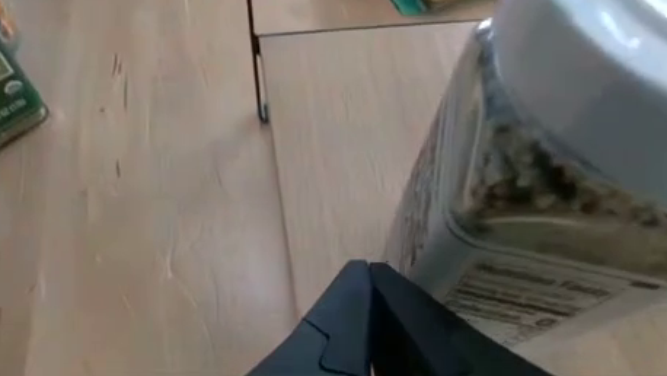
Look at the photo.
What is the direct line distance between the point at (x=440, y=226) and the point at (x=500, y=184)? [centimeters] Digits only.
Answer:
1.7
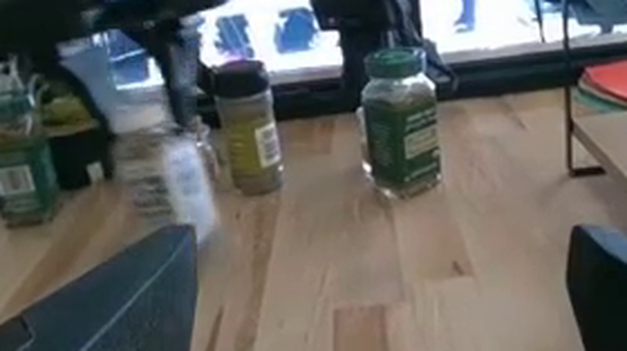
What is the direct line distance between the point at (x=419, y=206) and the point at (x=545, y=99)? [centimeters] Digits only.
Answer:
25.5
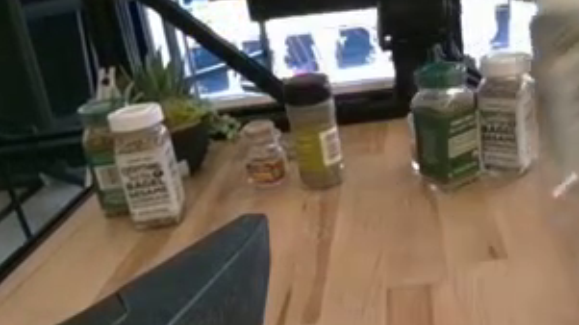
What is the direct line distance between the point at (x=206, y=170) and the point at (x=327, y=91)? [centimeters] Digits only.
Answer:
18.9
